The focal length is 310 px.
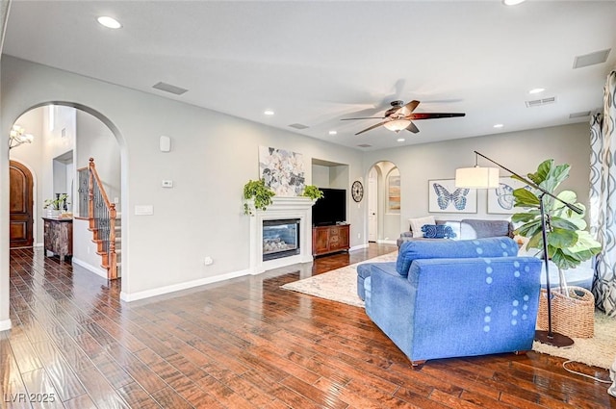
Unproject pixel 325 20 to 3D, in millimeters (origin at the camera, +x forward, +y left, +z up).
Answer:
(2551, -147, 1522)

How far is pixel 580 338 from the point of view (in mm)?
2871

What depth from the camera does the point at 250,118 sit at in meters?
5.52

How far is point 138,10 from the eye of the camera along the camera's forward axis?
241cm

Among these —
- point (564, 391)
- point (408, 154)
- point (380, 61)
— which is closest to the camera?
point (564, 391)

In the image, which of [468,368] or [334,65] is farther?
[334,65]

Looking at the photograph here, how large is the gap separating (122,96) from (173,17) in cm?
195

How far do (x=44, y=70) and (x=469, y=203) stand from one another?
7793mm

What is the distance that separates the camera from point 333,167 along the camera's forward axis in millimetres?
8719

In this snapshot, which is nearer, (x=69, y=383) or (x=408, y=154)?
(x=69, y=383)

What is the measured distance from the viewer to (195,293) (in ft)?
14.2

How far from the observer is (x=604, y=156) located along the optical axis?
3.52 m

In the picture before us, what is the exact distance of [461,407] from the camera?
1.93 metres

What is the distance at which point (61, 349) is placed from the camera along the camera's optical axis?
2682mm

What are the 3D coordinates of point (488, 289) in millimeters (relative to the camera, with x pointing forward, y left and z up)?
(2389, -1400, -657)

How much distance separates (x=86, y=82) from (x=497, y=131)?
23.9 ft

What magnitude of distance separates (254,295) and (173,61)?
3031mm

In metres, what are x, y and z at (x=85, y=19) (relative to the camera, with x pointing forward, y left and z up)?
(2.54, 1.84, 1.52)

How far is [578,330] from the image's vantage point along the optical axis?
288cm

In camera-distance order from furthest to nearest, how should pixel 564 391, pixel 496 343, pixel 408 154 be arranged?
1. pixel 408 154
2. pixel 496 343
3. pixel 564 391

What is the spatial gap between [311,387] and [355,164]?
699 cm

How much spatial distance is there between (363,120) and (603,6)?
11.6 feet

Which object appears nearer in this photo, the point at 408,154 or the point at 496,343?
the point at 496,343
